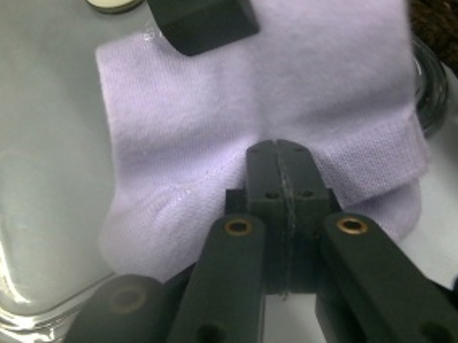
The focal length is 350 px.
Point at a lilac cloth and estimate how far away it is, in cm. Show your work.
Location: (308, 84)
Edge pixels: (113, 152), (413, 98)
Size in the image = √((413 - 113)² + (152 - 98)²) = 305 px
Real size ≈ 7.6 cm
Distance from the camera = focal length × real size / size in the image = 350 × 7.6 / 305 = 8.7 cm
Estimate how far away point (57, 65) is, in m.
0.169
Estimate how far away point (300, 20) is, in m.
0.081
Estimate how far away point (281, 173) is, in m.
0.080
